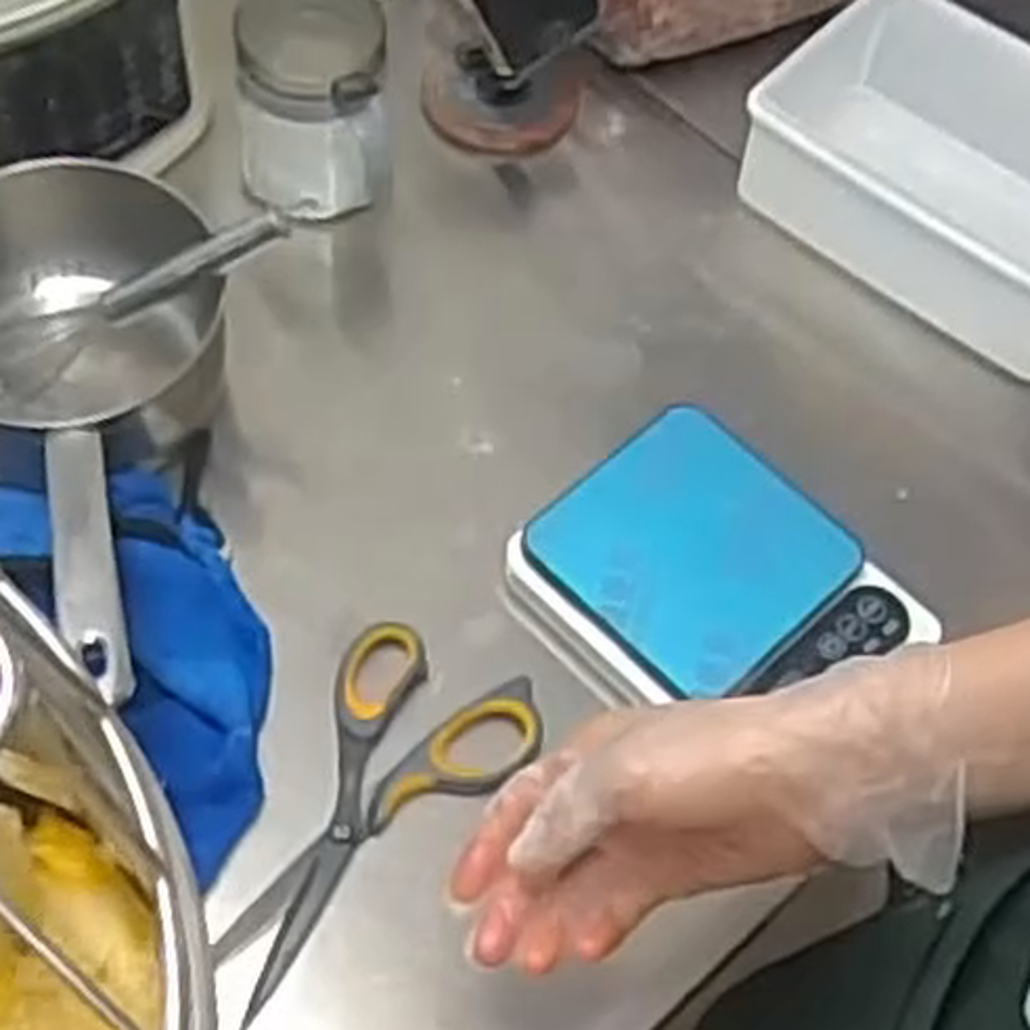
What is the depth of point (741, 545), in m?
0.718
